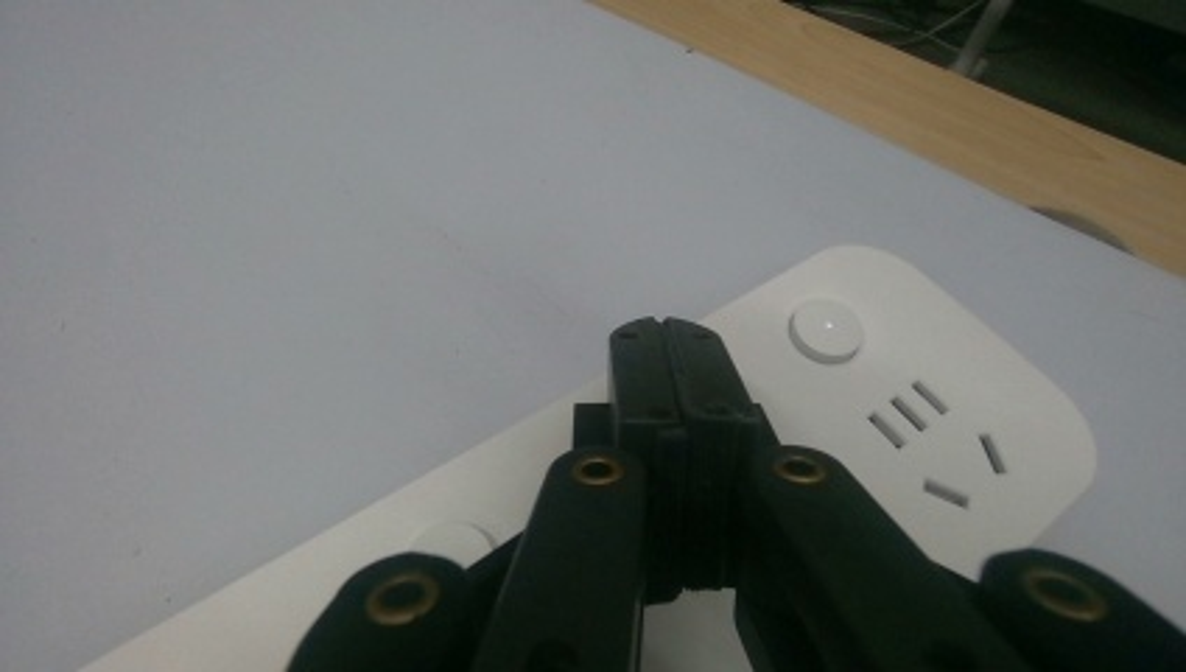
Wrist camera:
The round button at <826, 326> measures 0.6 inches across.
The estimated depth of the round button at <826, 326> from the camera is 4.8 inches.
